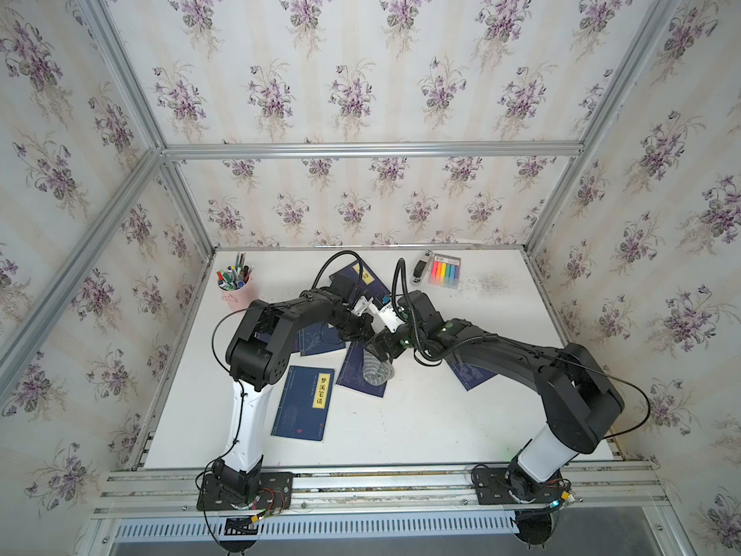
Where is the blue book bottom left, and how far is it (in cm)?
(301, 413), 85.3 cm
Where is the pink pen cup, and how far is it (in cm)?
(237, 283), 98.7 cm
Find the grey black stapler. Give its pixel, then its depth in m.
(419, 269), 1.104 m
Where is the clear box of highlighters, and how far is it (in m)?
(444, 269), 1.163 m
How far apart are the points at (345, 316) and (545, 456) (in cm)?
51.3
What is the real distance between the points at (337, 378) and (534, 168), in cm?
87.0
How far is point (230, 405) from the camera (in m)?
0.610
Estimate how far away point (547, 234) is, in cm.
119.8
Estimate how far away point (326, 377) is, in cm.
91.0
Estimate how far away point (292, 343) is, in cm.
58.8
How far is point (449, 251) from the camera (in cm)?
126.3
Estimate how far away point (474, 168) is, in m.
1.067
